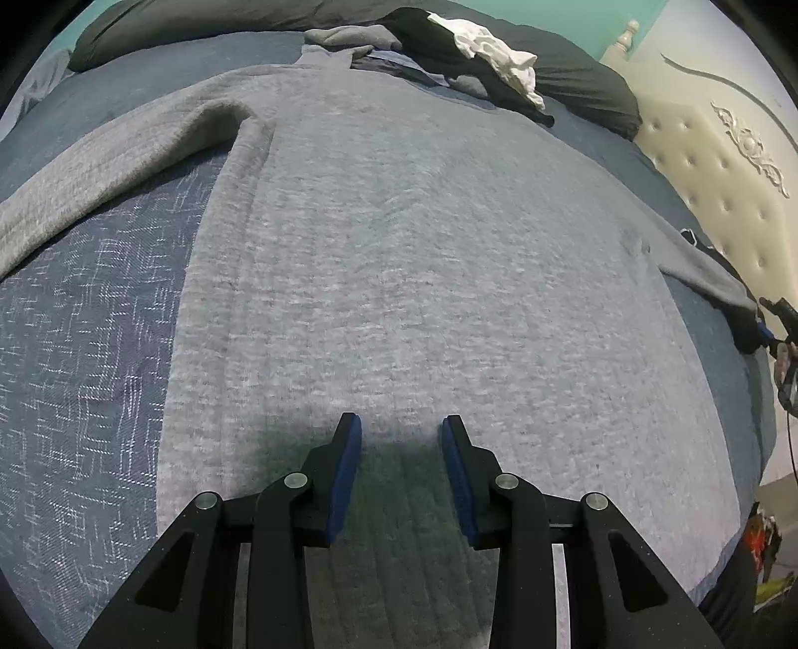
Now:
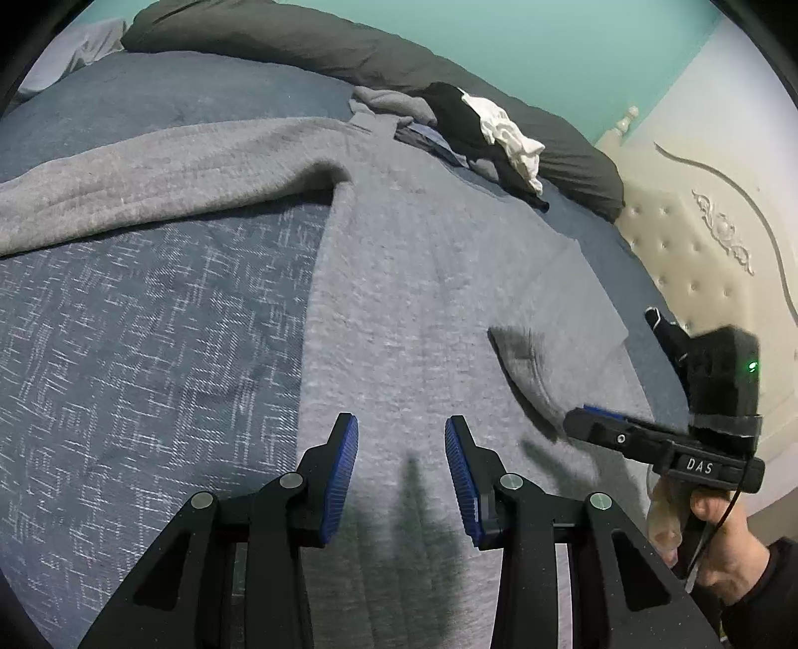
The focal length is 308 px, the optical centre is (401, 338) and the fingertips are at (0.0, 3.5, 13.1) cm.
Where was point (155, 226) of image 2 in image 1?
[63, 236]
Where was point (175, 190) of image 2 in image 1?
[80, 193]
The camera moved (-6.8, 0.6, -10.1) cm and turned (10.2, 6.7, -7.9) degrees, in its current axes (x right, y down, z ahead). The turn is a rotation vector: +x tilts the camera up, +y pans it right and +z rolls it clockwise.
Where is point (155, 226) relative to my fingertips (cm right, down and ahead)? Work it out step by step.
Same point in image 1: (63, 236)
Lens distortion: too large to triangulate
Depth ≈ 15.0 cm
Right of the camera ≈ -16.9 cm
Down from the camera ≈ -7.6 cm
Offset = (right, down, depth) - fingertips = (-16.9, -7.6, 15.0) - (0.0, 3.5, 13.1) = (-16.9, -11.1, 1.9) cm
Would the fingertips close on that exact spot? no
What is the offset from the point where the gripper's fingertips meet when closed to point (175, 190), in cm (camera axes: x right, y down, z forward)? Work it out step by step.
Same point in image 1: (80, 193)
Lens distortion: too large to triangulate
Depth ≈ 16.1 cm
Right of the camera ≈ -16.6 cm
Down from the camera ≈ -10.8 cm
Offset = (right, down, depth) - fingertips = (-16.6, -10.8, 16.1) - (0.0, 3.5, 13.1) = (-16.6, -14.3, 3.0) cm
Would the fingertips close on that exact spot? no
